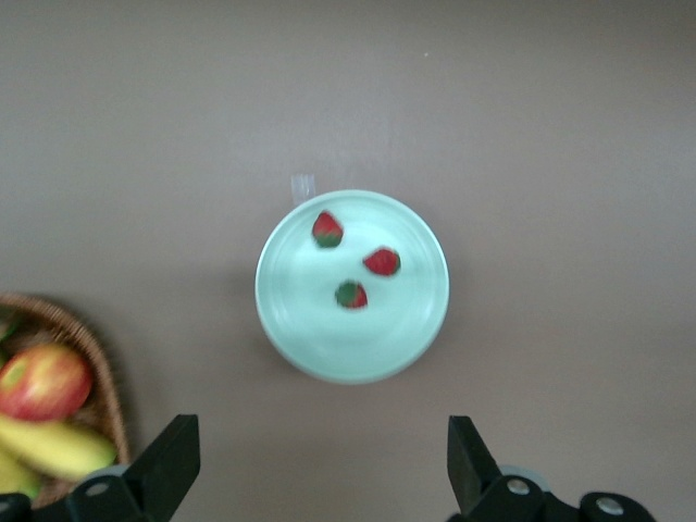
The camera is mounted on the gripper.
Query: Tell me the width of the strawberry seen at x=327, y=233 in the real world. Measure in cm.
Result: 3.4cm.
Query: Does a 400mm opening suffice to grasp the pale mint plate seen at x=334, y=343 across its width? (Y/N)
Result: Y.
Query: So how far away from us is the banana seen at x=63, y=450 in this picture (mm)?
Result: 413mm.
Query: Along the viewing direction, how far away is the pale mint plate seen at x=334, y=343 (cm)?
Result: 45.4cm.
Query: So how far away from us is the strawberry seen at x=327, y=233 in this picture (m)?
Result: 0.433m.
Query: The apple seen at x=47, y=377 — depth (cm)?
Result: 38.2cm.
